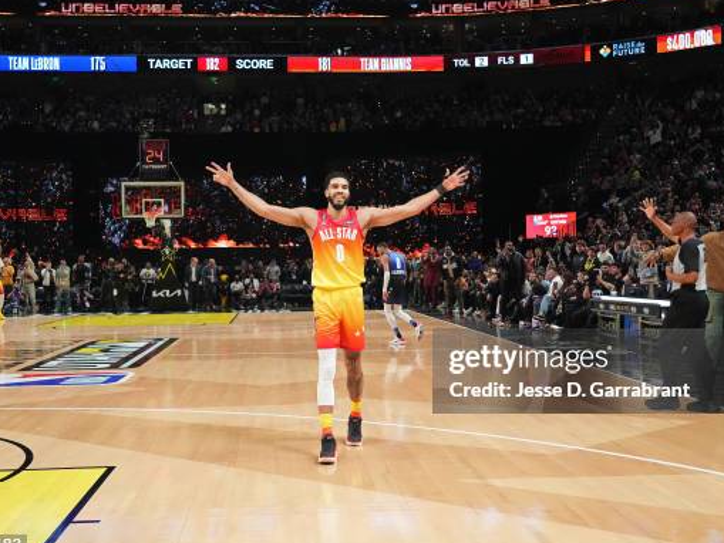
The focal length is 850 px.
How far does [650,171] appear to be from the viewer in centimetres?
2867

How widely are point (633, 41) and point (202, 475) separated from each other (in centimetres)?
3103

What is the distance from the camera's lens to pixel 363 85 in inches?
1473

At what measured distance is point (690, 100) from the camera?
3127 centimetres

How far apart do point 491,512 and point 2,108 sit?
3469cm

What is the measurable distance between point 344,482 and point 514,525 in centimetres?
130

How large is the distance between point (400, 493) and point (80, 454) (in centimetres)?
258

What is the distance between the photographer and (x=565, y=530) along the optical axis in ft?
14.2

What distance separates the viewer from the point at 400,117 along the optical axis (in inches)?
1409

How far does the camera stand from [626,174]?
95.3 feet

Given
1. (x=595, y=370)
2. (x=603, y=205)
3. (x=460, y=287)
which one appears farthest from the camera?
(x=603, y=205)

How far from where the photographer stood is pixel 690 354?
809 centimetres

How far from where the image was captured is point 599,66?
35717 millimetres

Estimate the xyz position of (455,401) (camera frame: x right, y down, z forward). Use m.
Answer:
(0.94, 1.30, 8.50)

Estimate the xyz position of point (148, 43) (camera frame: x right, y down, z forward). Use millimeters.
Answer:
(-8907, -9529, 35358)

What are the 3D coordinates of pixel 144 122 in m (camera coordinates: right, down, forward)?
(-8.44, -5.76, 32.82)

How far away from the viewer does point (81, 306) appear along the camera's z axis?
94.1ft

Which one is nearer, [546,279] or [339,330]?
[339,330]

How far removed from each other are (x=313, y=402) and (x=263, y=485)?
3484 millimetres

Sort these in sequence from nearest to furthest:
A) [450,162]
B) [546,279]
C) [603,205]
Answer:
[546,279] < [603,205] < [450,162]

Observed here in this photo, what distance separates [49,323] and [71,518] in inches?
731

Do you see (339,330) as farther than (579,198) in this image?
No

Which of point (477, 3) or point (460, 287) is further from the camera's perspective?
point (477, 3)
